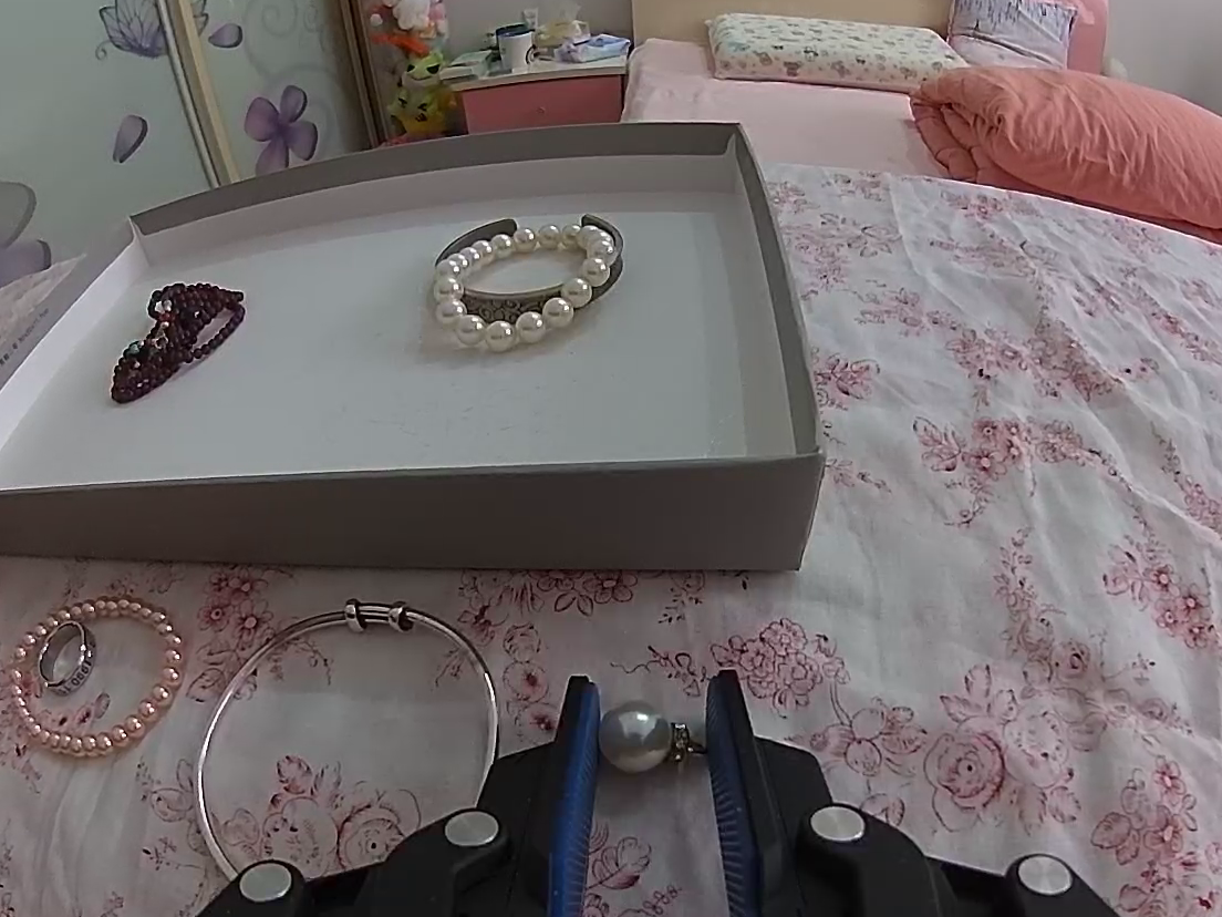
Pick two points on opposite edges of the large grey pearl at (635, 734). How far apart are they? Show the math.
Actual span ≈ 1.3 cm
Edges: (625, 703), (647, 770)
Span in pixels = sqrt((647 - 625)^2 + (770 - 703)^2) = 71 px
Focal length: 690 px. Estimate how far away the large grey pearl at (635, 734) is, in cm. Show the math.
Distance = focal length * actual span / span in pixels = 690 * 1.3 / 71 = 12.6 cm
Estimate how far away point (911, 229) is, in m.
0.254
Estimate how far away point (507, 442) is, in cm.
17.3
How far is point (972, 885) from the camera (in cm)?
7.0
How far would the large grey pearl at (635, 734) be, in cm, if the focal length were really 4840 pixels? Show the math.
Distance = focal length * actual span / span in pixels = 4840 * 1.3 / 71 = 88.6 cm
